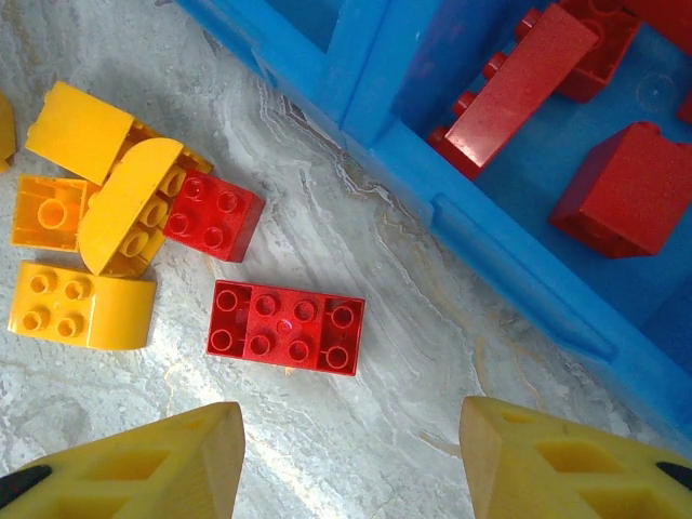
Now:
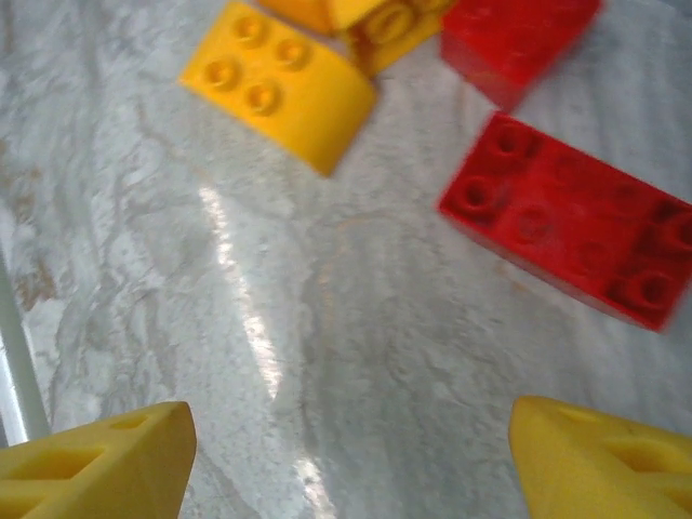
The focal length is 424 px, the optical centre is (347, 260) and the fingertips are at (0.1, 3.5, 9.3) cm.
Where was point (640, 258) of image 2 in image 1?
[328, 339]
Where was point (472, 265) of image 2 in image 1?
[255, 367]
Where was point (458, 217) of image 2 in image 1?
[221, 354]
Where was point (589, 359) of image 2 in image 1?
[347, 396]
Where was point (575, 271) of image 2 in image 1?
[296, 361]
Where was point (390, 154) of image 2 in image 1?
[178, 314]
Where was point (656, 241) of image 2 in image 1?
[332, 325]
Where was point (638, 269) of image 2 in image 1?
[329, 345]
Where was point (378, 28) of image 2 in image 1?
[129, 249]
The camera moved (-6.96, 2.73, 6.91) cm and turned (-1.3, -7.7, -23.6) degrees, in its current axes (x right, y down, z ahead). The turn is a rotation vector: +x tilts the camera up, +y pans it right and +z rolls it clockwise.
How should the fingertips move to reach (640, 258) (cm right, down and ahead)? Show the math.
In image 1: (328, 339)
Lens distortion: small
With the camera's turn undone = (328, 339) rotated by (1.3, 7.7, 23.6) degrees = (355, 327)
Parallax in x = 355 − 640 = -285 px
Pixels from centre = 355 − 347 = 8 px
Depth = (focal length × move right − pixels from centre × move ahead) ÷ parallax = (424 × (-6.96) − 8 × 6.91) ÷ (-285) = (-2951.04 − 55.28) ÷ (-285) = -3006.32 ÷ (-285) = 10.5 cm
Right of the camera = (x − centre x) × depth ÷ focal length = (640 − 347) × 10.5 ÷ 424 = 7.3 cm
Down from the camera = (y − centre y) × depth ÷ focal length = (258 − 260) × 10.5 ÷ 424 = 0.0 cm
From the fingertips = (right, down, depth) − fingertips = (7.3, 0.0, 10.5) − (0.1, 3.5, 9.3) = (7.2, -3.5, 1.2) cm
Between the fingers? no
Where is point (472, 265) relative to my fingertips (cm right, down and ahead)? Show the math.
In image 1: (255, 367)
Lens distortion: small
With the camera's turn undone = (255, 367) rotated by (1.3, 7.7, 23.6) degrees = (280, 322)
Parallax in x = 280 − 472 = -192 px
Pixels from centre = 280 − 347 = -67 px
Depth = (focal length × move right − pixels from centre × move ahead) ÷ parallax = (424 × (-6.96) − (-67) × 6.91) ÷ (-192) = (-2951.04 − (-462.97)) ÷ (-192) = -2488.07 ÷ (-192) = 13.0 cm
Right of the camera = (x − centre x) × depth ÷ focal length = (472 − 347) × 13.0 ÷ 424 = 3.8 cm
Down from the camera = (y − centre y) × depth ÷ focal length = (265 − 260) × 13.0 ÷ 424 = 0.2 cm
From the fingertips = (right, down, depth) − fingertips = (3.8, 0.2, 13.0) − (0.1, 3.5, 9.3) = (3.7, -3.3, 3.7) cm
Between the fingers? no
